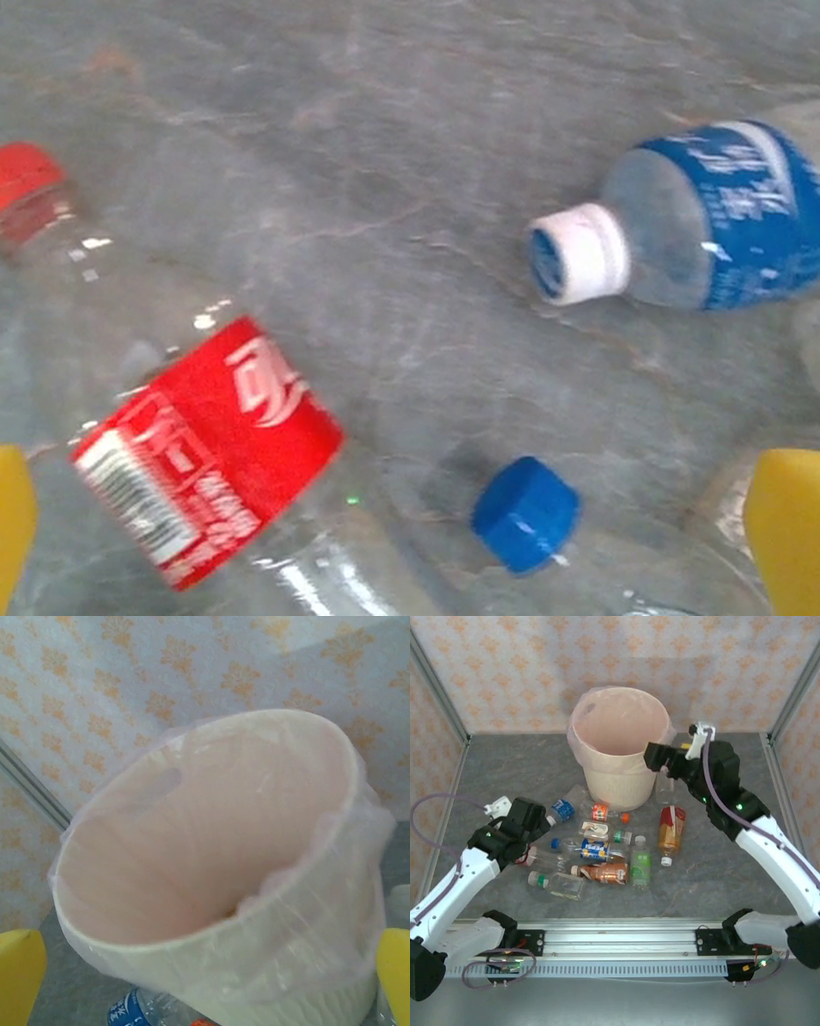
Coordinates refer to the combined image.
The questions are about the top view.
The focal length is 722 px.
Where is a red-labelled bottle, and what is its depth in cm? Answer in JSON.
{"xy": [197, 462], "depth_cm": 17.5}
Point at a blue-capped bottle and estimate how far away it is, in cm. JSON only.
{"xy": [526, 514], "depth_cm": 20.3}
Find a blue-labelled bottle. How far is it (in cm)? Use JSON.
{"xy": [718, 214], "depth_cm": 22.0}
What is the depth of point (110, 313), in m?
0.203
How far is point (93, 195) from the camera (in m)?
0.246
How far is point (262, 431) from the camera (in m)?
0.182
